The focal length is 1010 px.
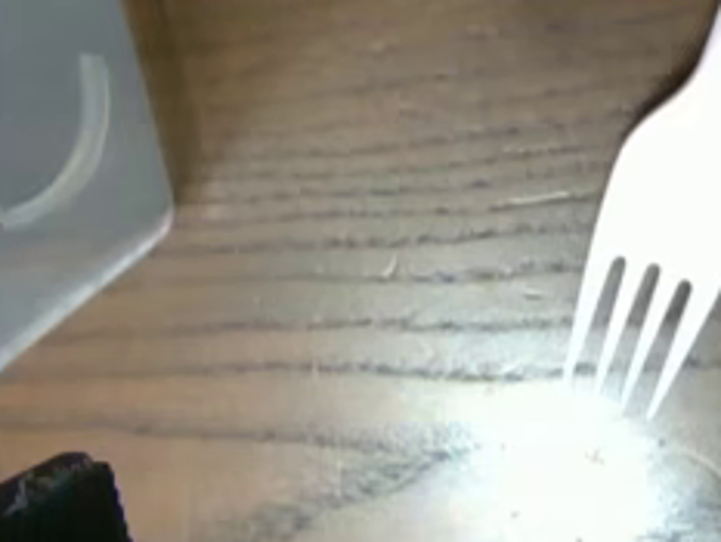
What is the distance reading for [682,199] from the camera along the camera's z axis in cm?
16.4

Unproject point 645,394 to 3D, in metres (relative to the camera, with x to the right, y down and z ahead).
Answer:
(0.052, 0.023, 0.182)

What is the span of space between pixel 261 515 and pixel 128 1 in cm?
10.3

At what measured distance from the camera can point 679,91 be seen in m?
0.161

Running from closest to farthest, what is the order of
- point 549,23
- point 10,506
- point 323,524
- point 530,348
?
point 10,506 → point 549,23 → point 530,348 → point 323,524

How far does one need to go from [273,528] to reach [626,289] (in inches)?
3.53

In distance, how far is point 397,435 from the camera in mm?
201

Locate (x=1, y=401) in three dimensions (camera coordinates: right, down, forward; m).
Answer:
(-0.070, 0.025, 0.226)

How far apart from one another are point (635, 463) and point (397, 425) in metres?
0.046

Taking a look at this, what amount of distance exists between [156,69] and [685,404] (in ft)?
0.374

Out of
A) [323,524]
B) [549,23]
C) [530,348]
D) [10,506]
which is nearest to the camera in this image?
[10,506]

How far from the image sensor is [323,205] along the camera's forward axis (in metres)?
0.189

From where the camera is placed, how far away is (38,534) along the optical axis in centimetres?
9.2

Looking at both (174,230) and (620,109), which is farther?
(174,230)

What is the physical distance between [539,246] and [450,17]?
4.3 centimetres

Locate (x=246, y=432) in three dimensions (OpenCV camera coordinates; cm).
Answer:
(-2.1, 3.1, 21.1)

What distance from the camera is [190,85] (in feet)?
0.622

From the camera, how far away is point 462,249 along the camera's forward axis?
183mm

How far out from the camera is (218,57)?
0.186 meters

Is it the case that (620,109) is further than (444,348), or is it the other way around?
(444,348)

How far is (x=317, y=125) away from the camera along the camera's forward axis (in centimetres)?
18.4

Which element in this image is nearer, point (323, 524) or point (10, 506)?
point (10, 506)

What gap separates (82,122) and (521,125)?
76 millimetres
